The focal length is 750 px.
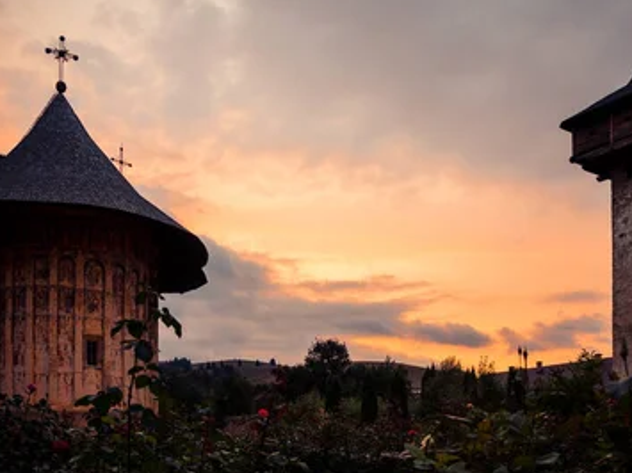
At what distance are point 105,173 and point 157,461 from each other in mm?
14275

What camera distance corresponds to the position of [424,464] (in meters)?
3.41

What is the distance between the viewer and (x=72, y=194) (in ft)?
53.6

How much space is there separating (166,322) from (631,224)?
1947cm

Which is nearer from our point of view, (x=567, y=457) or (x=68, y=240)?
(x=567, y=457)

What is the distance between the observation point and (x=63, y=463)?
18.4 feet

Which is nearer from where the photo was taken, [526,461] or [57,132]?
[526,461]

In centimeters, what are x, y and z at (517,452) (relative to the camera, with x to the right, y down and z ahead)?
(118, 126, 433)

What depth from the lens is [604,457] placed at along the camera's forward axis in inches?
126

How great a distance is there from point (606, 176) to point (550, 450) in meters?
19.5

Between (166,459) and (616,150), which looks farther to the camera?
(616,150)

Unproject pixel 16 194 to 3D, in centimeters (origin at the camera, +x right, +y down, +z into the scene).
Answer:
(-614, -87, 1607)

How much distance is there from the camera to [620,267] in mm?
20899

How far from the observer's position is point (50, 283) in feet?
54.3

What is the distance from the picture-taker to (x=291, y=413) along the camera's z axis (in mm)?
11700

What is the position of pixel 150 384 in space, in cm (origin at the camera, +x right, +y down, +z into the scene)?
(-81, 73, 380)

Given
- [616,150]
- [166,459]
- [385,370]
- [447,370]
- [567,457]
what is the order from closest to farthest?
[567,457] → [166,459] → [616,150] → [447,370] → [385,370]

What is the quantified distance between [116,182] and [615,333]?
13907mm

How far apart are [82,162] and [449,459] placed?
1561 centimetres

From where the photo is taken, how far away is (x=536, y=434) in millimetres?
4415

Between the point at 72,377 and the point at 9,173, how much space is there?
15.7ft

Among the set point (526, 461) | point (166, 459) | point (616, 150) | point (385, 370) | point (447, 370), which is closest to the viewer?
point (526, 461)

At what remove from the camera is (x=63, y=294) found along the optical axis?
654 inches
